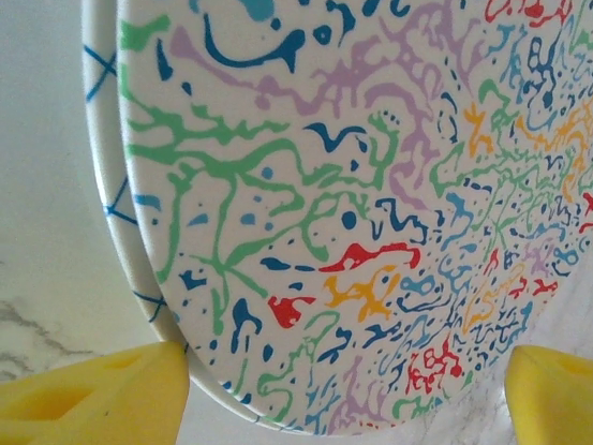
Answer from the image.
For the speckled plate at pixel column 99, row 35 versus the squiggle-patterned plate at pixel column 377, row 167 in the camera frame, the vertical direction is up.
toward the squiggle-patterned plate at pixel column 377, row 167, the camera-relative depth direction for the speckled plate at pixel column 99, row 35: farther
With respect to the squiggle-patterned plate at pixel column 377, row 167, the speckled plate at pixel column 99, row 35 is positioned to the left in the frame.
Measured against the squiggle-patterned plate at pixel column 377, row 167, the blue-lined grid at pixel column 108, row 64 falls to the left in the image.
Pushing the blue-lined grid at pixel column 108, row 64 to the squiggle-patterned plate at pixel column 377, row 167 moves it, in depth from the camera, farther
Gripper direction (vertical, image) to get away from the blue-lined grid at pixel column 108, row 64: down.
